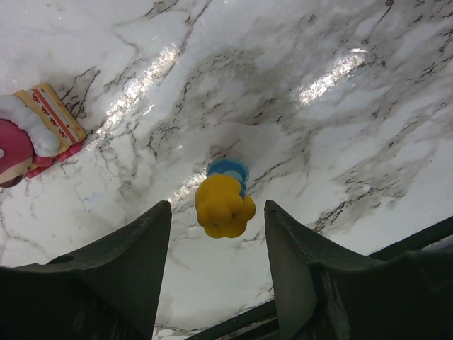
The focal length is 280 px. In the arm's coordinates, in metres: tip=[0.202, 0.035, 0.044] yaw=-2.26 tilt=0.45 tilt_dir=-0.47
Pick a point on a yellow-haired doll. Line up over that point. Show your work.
Yellow-haired doll: pixel (225, 202)
Going straight down, the gripper lands at: (217, 208)
Gap right in the picture ≈ 0.006 m
Gap up in the picture ≈ 0.011 m
Picture right, in the arm's axes = (cos(yaw), sin(yaw)) = (cos(-2.26), sin(-2.26)) = (-0.636, -0.772)
Picture up, in the arm's axes = (-sin(yaw), cos(yaw)) = (0.772, -0.636)
Move = gap right * picture right + gap up * picture up = 0.006 * (-0.636, -0.772) + 0.011 * (0.772, -0.636) = (0.005, -0.012) m
New position = tip + move = (0.202, 0.035) + (0.005, -0.012) = (0.207, 0.023) m
Length of the move = sqrt(0.005^2 + (-0.012)^2) = 0.013 m
Lined up before the move (within 0.02 m)? 0.013 < 0.02, so yes
